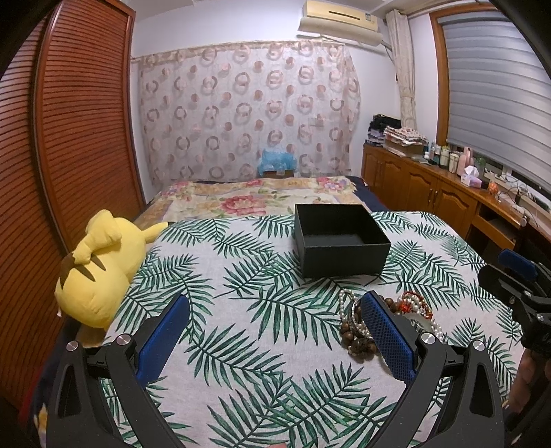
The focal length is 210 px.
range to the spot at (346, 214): 37 centimetres
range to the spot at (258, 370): 18 centimetres
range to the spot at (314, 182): 148 centimetres
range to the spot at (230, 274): 31 centimetres
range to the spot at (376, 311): 9 centimetres
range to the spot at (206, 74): 154 centimetres
